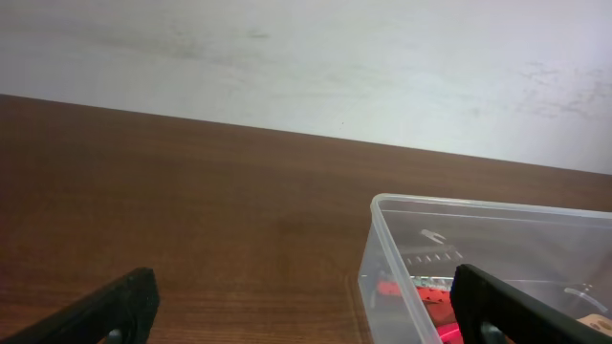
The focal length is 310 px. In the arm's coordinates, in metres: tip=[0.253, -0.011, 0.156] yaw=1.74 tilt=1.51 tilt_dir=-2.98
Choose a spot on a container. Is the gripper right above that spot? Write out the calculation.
Container: pixel (540, 247)
Spot straight below the gripper: below the image
Error right in the image: about 0.281 m
Error up in the image: about 0.187 m
Image right, in the arm's axes = (cos(yaw), sin(yaw)) = (cos(1.74), sin(1.74)) = (-0.168, 0.986)
Image up, in the arm's axes = (-sin(yaw), cos(yaw)) = (-0.986, -0.168)
Move = error right * image right + error up * image up = 0.281 * (-0.168, 0.986) + 0.187 * (-0.986, -0.168) = (-0.232, 0.246) m
New position = tip + move = (0.253, -0.011) + (-0.232, 0.246) = (0.021, 0.235) m
Distance to move = sqrt((-0.232)^2 + 0.246^2) = 0.338 m
Lined up (within 0.02 m)? 0.338 >= 0.02, so no
